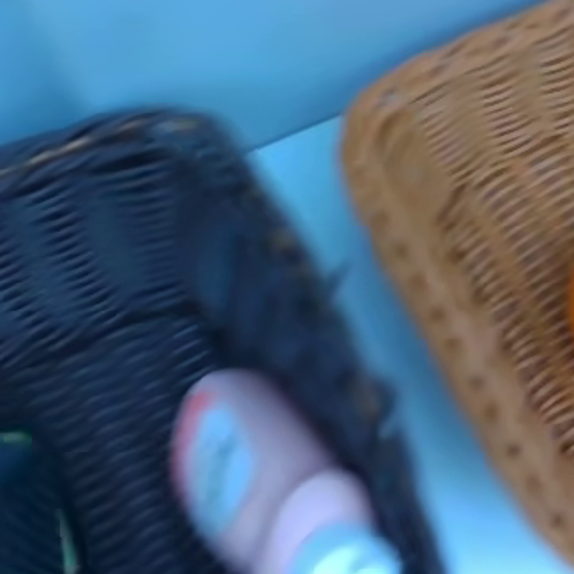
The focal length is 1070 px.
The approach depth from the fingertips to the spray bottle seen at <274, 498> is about 14.1 centimeters.
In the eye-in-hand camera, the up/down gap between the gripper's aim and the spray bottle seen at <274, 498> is 11.7 centimeters down.
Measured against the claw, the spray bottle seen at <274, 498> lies left.
